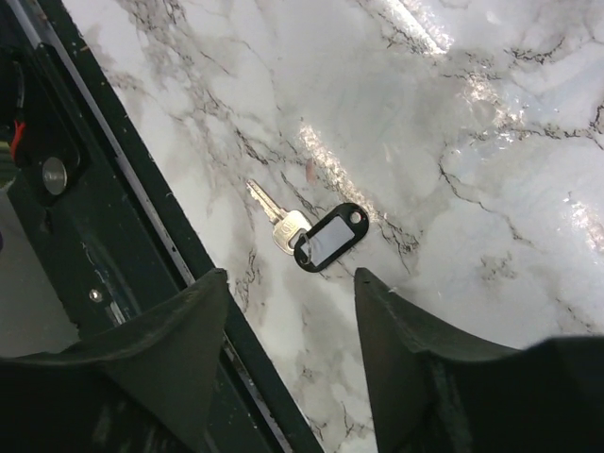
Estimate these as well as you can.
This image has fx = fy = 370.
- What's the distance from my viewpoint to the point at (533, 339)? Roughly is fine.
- Approximately 7 inches.
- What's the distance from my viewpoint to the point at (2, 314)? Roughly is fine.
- Approximately 14 inches.
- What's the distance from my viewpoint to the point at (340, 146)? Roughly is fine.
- Approximately 8 inches.
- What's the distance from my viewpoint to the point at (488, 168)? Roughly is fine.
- Approximately 7 inches.
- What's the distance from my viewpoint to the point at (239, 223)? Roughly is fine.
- Approximately 9 inches.
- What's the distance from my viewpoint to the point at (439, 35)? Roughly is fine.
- Approximately 7 inches.
